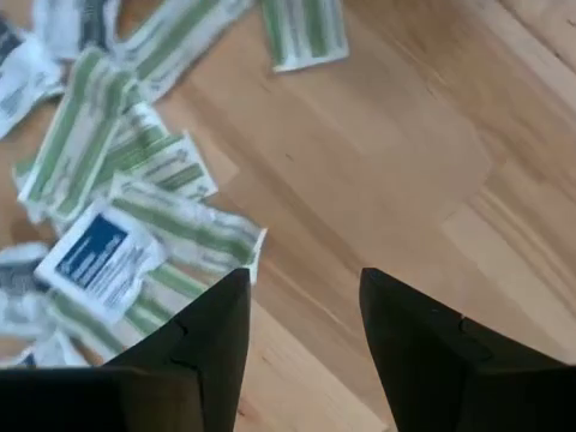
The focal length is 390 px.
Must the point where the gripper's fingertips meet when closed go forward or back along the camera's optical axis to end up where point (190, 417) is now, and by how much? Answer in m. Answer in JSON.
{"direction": "back", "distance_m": 0.056}

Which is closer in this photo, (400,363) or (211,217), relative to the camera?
(400,363)

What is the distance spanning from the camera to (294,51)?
0.179m

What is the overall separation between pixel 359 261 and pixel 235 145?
8.2 cm

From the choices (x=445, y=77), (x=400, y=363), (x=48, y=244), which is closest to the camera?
(x=400, y=363)

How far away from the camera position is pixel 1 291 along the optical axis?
204 millimetres

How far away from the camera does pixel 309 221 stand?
7.44 inches

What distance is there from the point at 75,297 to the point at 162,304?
4.4 centimetres

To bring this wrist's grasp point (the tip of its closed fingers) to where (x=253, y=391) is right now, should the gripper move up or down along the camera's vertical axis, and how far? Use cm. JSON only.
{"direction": "down", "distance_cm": 7.3}

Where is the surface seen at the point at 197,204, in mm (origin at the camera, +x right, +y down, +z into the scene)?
(-45, -6, 190)

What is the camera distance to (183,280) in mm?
195

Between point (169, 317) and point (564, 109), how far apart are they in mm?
209

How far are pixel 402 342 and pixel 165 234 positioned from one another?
14.2 cm

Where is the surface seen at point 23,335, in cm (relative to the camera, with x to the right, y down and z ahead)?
(-14.7, 6.6, 20.7)

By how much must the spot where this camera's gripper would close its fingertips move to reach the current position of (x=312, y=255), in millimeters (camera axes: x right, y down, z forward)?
(5, 1, 81)

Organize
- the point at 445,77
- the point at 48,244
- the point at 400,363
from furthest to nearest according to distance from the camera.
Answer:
the point at 48,244
the point at 445,77
the point at 400,363

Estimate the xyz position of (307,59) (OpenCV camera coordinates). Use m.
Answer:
(0.009, -0.072, 0.178)

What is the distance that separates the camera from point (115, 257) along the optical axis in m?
0.192

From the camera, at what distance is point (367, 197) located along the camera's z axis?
0.608 ft

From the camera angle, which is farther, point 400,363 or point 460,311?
point 460,311

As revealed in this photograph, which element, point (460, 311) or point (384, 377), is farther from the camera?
point (460, 311)

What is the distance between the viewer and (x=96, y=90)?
18.8 centimetres

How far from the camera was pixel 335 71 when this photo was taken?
0.180m

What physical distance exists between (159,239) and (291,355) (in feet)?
0.292

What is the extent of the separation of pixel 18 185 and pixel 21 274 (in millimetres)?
47

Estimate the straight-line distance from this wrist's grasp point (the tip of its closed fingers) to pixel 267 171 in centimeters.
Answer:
9.0

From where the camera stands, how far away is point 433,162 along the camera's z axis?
0.594 feet
